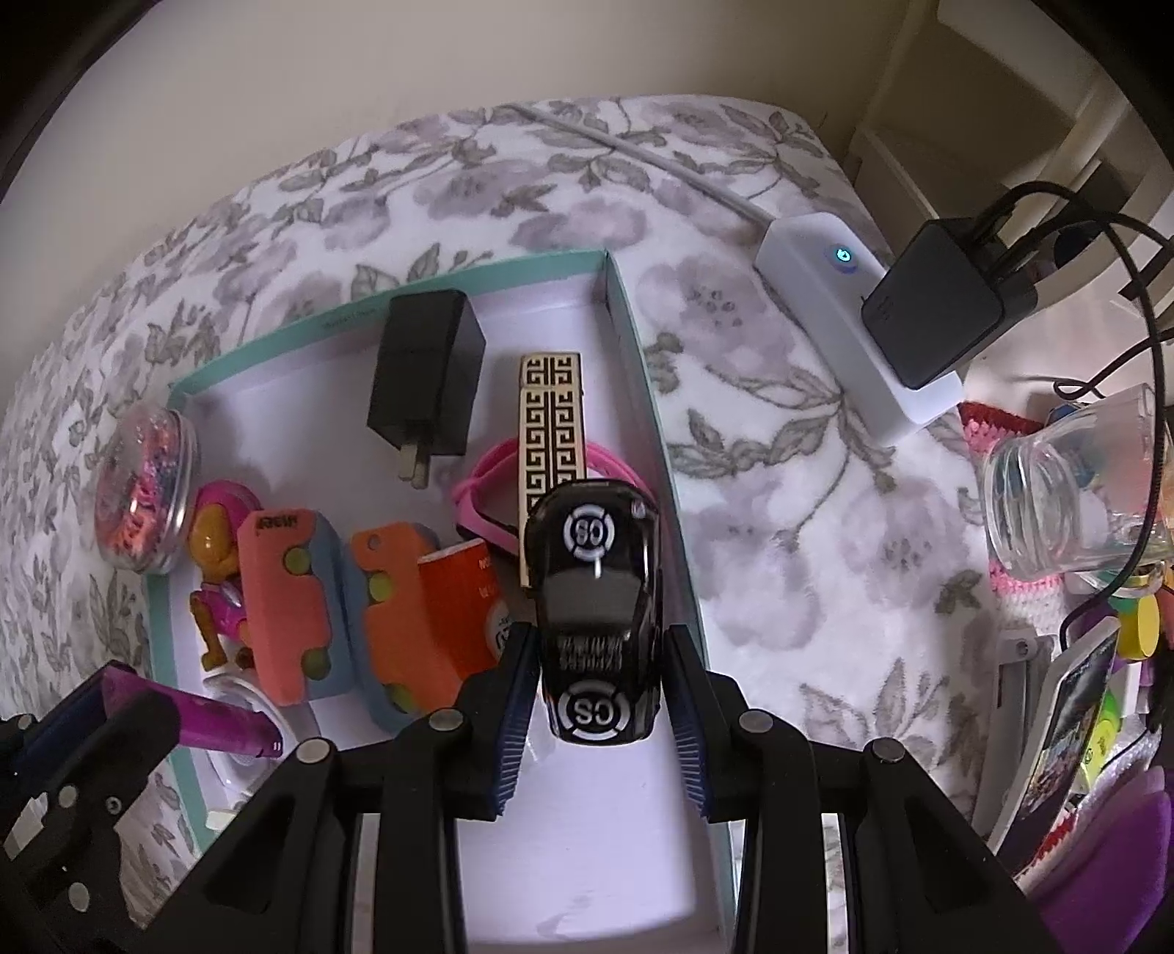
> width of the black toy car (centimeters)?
2.9 cm.
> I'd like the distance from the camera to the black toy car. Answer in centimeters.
10.2 cm.
